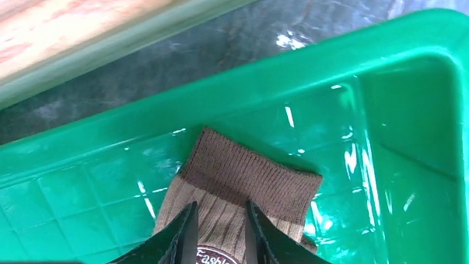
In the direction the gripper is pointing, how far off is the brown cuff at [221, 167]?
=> 17 millimetres
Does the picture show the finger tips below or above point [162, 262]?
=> above
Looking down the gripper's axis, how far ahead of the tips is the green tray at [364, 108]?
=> 30 millimetres
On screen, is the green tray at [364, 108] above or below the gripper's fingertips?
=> above
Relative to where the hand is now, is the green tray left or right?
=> right
